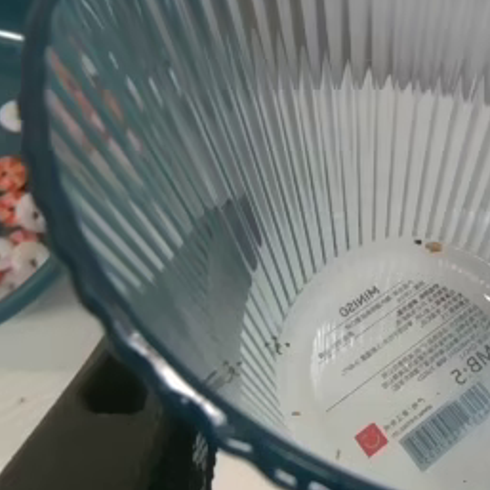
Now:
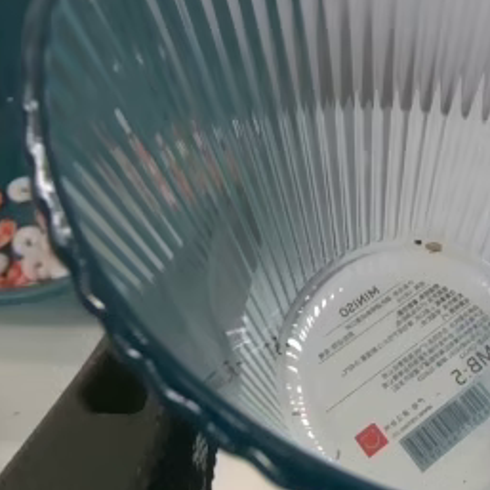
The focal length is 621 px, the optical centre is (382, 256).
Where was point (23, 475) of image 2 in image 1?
on the gripper
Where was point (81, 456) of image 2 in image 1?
on the gripper
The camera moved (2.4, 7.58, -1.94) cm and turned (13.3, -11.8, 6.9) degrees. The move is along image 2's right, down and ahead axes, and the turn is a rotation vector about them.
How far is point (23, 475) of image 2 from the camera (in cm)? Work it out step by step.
Match in image 1: it moves with the camera, so can't triangulate
Estimated depth ≈ 7.0 cm
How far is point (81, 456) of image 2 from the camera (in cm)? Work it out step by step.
Match in image 1: it moves with the camera, so can't triangulate
Estimated depth ≈ 7.3 cm
